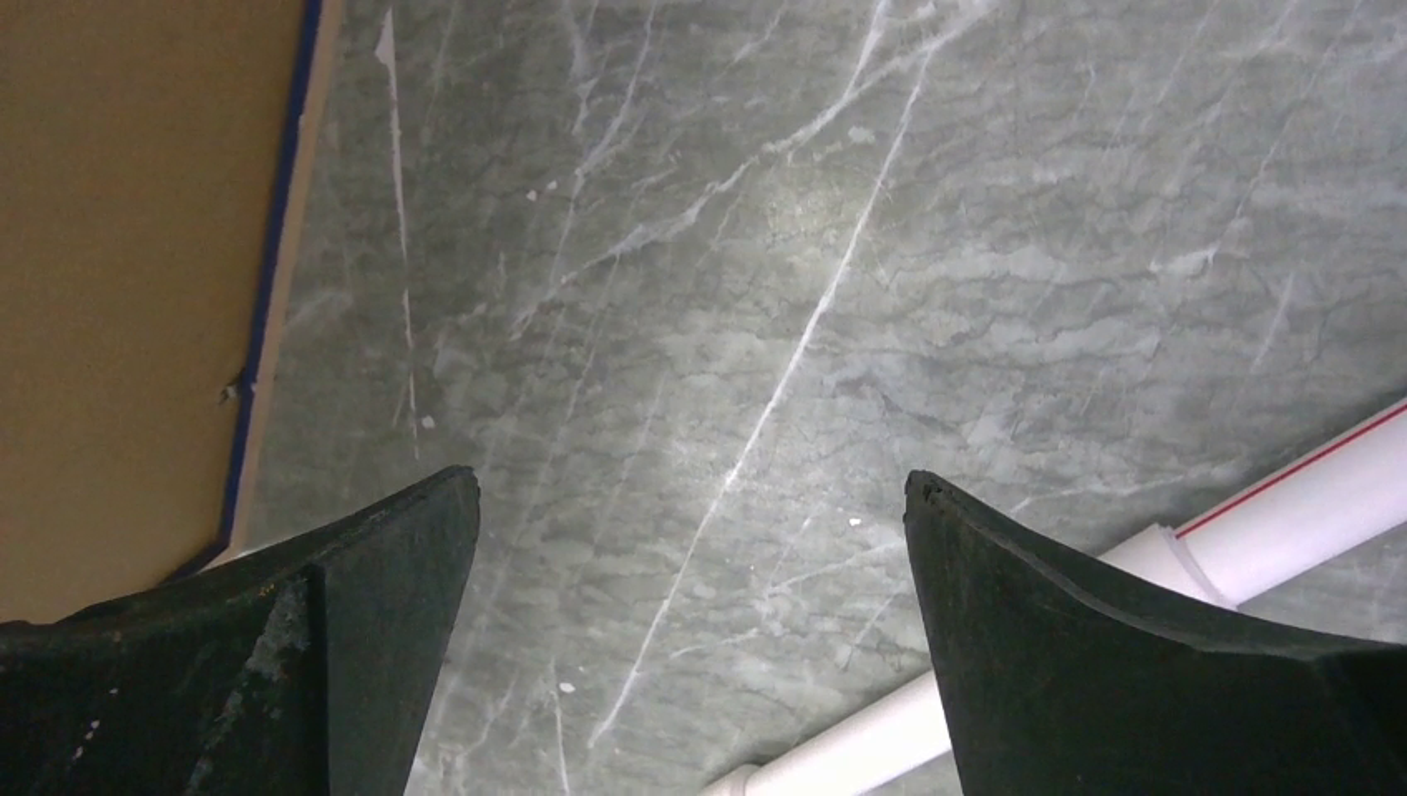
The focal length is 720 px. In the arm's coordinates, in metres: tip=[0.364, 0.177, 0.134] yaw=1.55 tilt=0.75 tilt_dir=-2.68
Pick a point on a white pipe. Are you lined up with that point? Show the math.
White pipe: at (1331, 501)
Going straight down, the gripper lands at: (838, 378)
Error right in the image ≈ 0.139 m
Error up in the image ≈ -0.017 m
Image right, in the arm's axes = (cos(yaw), sin(yaw)) = (cos(1.55), sin(1.55)) = (0.021, 1.000)
Image up, in the arm's axes = (-sin(yaw), cos(yaw)) = (-1.000, 0.021)
Move = error right * image right + error up * image up = 0.139 * (0.021, 1.000) + (-0.017) * (-1.000, 0.021) = (0.020, 0.139) m
Target = tip + move = (0.364, 0.177) + (0.020, 0.139) = (0.384, 0.316) m
Length of the move = sqrt(0.020^2 + 0.139^2) = 0.140 m
Lined up (within 0.02 m)? 0.140 >= 0.02, so no
